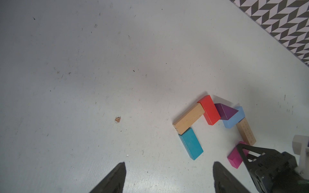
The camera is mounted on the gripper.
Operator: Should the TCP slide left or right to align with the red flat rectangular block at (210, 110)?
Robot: right
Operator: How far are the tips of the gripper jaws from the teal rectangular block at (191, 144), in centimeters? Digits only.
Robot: 15.5
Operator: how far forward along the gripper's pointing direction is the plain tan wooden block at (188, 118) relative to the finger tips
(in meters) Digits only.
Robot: 0.129
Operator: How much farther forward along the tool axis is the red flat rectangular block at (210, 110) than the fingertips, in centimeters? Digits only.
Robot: 15.1
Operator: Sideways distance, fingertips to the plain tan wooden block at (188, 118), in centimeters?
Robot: 6.0 right
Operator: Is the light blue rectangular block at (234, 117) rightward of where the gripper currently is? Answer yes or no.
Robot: Yes
